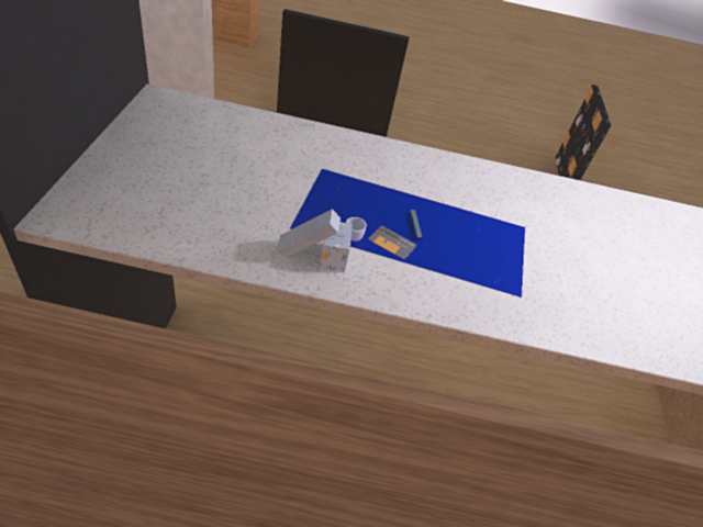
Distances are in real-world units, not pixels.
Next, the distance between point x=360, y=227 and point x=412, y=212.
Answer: About 13.1 centimetres
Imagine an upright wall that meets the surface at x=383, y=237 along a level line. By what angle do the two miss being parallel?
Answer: About 90°
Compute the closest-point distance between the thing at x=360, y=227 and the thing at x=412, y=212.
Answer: About 11.0 centimetres
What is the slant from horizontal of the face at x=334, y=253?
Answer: About 89°
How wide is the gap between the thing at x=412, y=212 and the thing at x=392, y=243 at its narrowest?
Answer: About 1.0 centimetres
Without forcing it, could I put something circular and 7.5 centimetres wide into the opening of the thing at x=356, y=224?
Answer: No
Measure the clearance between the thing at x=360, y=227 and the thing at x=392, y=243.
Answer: About 1.3 centimetres
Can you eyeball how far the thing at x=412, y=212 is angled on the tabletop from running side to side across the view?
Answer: About 85°
